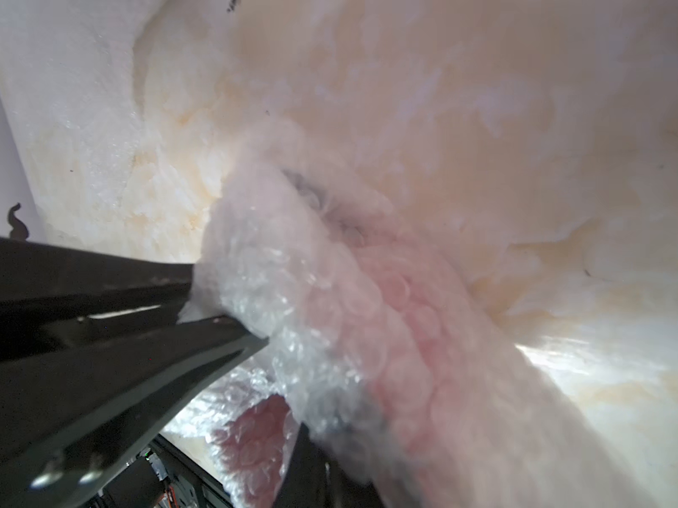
<question>Guess how far the point at (596, 326) is from the lens. Measure in millimetres. Roughly is fine.</question>
<answer>That's 113 millimetres.</answer>
<question>From where this photo was taken, how far away is the point at (121, 159), in millimetres? Roughly is fine.</question>
<answer>267 millimetres from the camera.</answer>
<question>what is distance of the point at (624, 393) to the camera
Measure in millimetres. Roughly is fine.</question>
<answer>Approximately 114 millimetres.</answer>
<question>How far into the scene is the point at (509, 249), counting from the camera, in millimetres? Roughly is fine.</question>
<answer>Roughly 121 millimetres.</answer>
<question>Give me the range from the camera to the point at (87, 34). Measure in millimetres. Roughly is fine.</question>
<answer>I'd say 243 millimetres.</answer>
<question>Does the camera see the point at (600, 95) at a greater distance than the point at (145, 481)? Return a boolean.</question>
<answer>false</answer>
<question>Give the 3D distance separating the point at (624, 393) and the point at (509, 249). Measure in millimetres. Roughly is fine.</question>
<answer>Somewhere around 64 millimetres.</answer>
